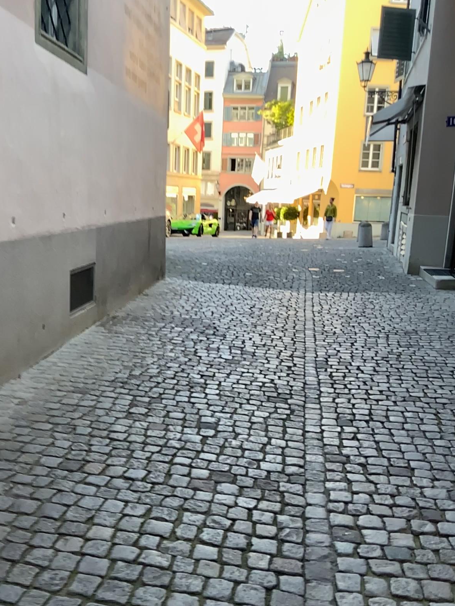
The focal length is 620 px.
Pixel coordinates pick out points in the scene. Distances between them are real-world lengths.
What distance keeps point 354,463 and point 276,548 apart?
2.91ft

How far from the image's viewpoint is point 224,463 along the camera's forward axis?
9.45ft

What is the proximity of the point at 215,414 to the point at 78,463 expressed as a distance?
0.99m

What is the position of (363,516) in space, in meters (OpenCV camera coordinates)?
(0.54, 0.86, 2.47)

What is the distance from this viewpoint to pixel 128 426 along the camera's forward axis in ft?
10.6

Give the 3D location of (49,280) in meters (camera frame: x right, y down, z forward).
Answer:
(-1.33, -0.16, 4.56)

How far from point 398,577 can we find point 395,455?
3.51 feet

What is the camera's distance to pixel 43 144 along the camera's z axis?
424 cm

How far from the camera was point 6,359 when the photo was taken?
3741 mm

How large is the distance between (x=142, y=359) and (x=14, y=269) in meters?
1.16

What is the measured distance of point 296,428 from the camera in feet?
11.1

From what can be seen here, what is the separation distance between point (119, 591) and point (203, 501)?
0.67m

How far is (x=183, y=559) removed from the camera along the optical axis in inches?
81.8

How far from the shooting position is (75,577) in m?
1.93

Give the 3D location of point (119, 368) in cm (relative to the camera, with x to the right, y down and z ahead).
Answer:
(-75, 45, 424)

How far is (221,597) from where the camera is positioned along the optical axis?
6.24 feet

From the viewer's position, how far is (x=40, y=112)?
417 centimetres

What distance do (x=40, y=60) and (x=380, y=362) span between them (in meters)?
3.28
